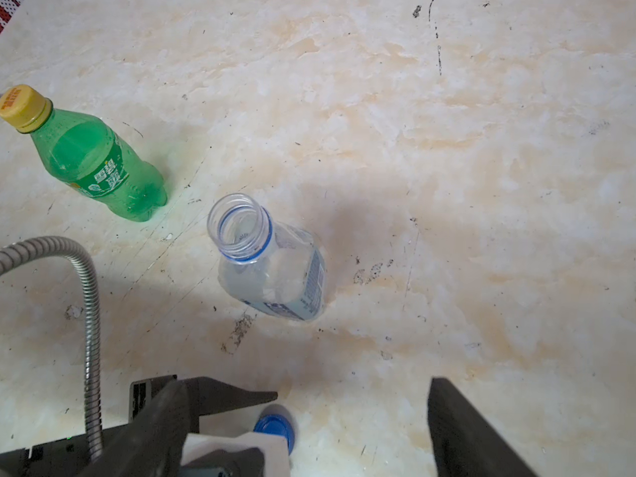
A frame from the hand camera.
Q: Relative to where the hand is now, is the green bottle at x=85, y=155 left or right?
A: Left.
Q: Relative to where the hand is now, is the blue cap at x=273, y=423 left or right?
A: Left.
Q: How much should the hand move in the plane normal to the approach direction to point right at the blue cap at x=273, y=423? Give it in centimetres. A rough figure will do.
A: Left: 3 cm, down: 17 cm.
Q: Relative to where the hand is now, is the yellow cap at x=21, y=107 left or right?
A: Left.
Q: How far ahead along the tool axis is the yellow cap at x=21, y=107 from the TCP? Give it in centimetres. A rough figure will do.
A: About 19 cm.
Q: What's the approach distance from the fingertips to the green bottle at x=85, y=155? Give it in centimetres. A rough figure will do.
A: About 22 cm.
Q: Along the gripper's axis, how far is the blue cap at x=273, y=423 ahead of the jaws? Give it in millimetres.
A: About 108 mm.
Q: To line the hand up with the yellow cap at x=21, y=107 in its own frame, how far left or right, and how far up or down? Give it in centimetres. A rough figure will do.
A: Left: 22 cm, up: 4 cm.
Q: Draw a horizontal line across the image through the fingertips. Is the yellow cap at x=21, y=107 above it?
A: Yes.
